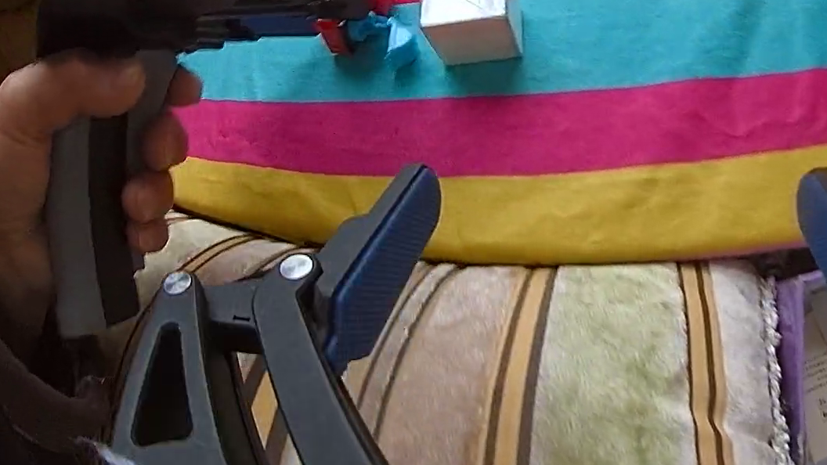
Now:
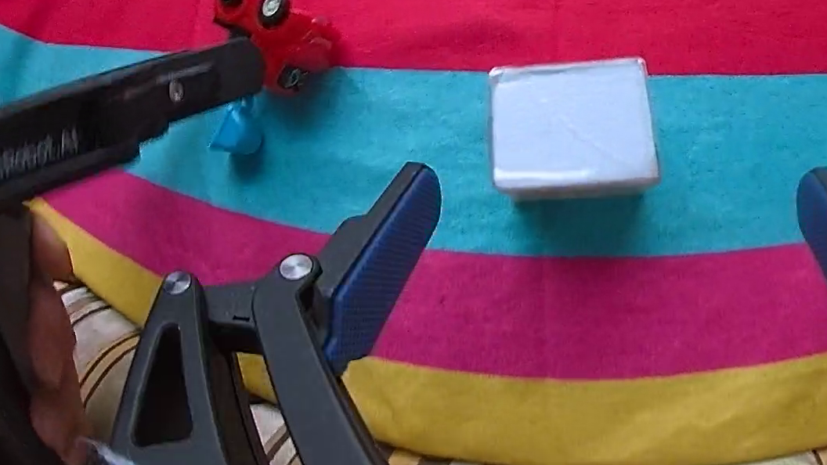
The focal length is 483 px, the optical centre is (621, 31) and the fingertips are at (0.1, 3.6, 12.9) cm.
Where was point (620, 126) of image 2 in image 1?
out of view
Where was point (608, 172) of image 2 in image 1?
[479, 15]
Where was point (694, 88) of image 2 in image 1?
out of view
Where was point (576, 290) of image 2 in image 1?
[476, 116]
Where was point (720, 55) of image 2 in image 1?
out of view
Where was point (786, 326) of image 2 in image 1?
[620, 143]
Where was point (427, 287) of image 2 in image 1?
[386, 122]
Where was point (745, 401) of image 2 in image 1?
[590, 198]
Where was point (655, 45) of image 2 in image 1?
out of view
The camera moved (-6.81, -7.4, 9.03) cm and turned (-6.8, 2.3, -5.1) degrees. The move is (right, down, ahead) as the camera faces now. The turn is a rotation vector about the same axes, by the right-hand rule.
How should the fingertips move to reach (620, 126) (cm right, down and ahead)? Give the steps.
Same point in image 1: out of view, so can't triangulate
Estimated depth: about 12.2 cm
Right of the camera = (x - centre x) * depth / focal length = (620 - 621) * 12.2 / 483 = 0.0 cm
Down from the camera = (y - centre y) * depth / focal length = (126 - 31) * 12.2 / 483 = 2.4 cm
Offset = (right, down, depth) - fingertips = (0.0, 2.4, 12.2) - (0.1, 3.6, 12.9) = (-0.1, -1.2, -0.7) cm
Is that point where the fingertips would close? maybe
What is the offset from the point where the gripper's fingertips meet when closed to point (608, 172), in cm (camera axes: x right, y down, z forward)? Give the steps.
Same point in image 1: (479, 15)
Lens distortion: small
Without the rotation = (479, 15) rotated by (6.8, -2.3, 5.1) degrees = (460, -57)
Disparity in y = -57 - 172 = -229 px
Pixels from centre = -57 - 31 = -88 px
Depth = (focal length * move down - pixels from centre * move ahead) / disparity = (483 * (-7.4) - (-88) * 9.03) / (-229) = (-3574.2 - (-794.64)) / (-229) = -2779.56 / (-229) = 12.1 cm
Right of the camera: about -0.3 cm
Down from the camera: about 3.7 cm
Offset = (right, down, depth) - fingertips = (-0.3, 3.7, 12.1) - (0.1, 3.6, 12.9) = (-0.4, 0.1, -0.8) cm
Is that point where the fingertips would close? yes
